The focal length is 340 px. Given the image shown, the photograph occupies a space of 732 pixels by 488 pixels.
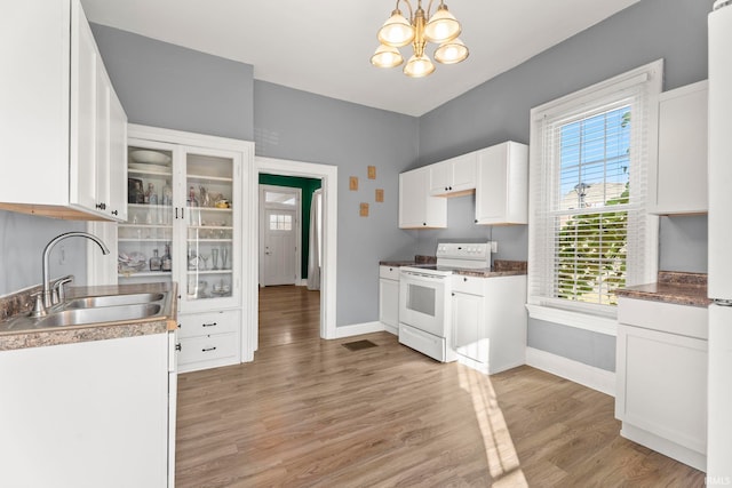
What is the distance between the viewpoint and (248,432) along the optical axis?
7.10 feet

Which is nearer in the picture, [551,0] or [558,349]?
[551,0]

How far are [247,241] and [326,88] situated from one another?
2019 millimetres

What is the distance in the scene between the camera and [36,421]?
1.20m

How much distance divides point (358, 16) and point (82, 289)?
2823 millimetres

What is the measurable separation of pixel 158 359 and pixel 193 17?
107 inches

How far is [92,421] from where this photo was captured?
1274 millimetres

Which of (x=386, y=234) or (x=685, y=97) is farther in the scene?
(x=386, y=234)

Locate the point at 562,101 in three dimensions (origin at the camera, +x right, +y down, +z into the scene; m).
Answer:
(1.73, -1.26, 3.00)

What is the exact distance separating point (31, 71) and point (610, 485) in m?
3.05

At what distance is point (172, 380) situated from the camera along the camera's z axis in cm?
144

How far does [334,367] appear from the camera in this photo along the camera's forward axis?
128 inches

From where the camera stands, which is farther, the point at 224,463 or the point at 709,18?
the point at 224,463

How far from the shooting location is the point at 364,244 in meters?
4.46

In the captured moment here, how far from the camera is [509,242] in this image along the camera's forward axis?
3.52 m

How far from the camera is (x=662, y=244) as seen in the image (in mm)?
2391

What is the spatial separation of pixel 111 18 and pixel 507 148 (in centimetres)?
357

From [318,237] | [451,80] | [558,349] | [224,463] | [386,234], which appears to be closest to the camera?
[224,463]

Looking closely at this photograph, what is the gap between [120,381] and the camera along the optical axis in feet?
4.32

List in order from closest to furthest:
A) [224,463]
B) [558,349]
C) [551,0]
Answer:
[224,463] → [551,0] → [558,349]

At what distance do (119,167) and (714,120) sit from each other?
10.7ft

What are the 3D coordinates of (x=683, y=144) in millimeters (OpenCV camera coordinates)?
(1924, -603, 2059)

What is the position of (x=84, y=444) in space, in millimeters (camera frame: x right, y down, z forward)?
(-1049, 744, 1263)
